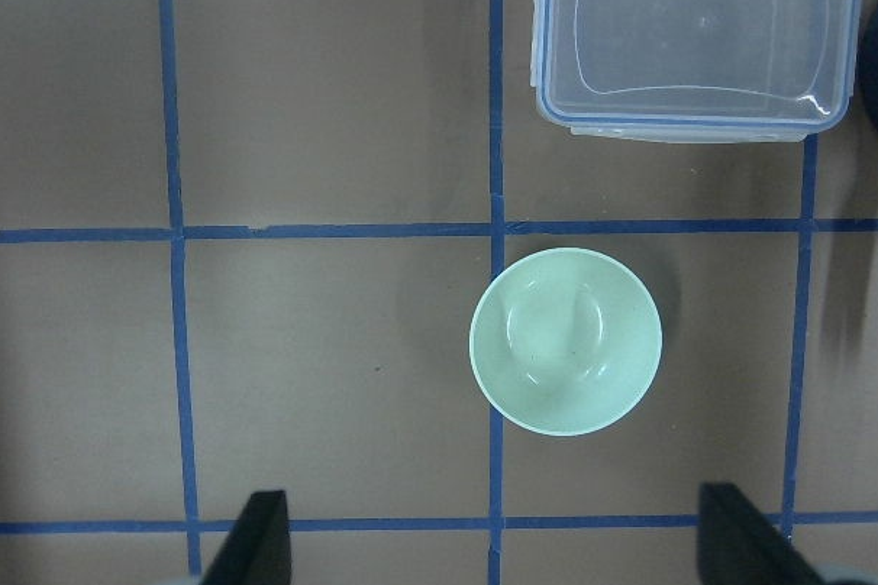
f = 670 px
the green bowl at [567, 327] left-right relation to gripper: right
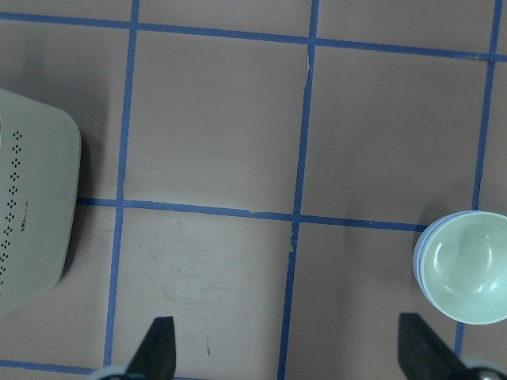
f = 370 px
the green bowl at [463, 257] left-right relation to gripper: right
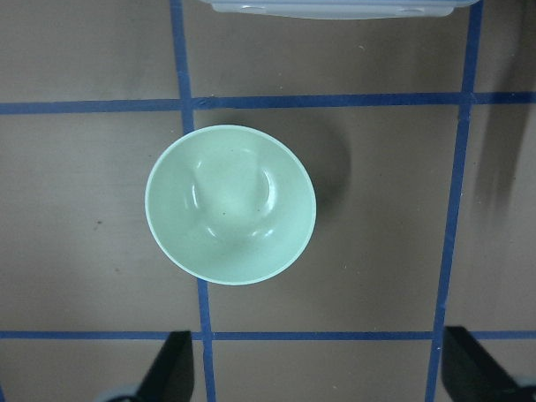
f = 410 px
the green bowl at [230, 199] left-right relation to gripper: left
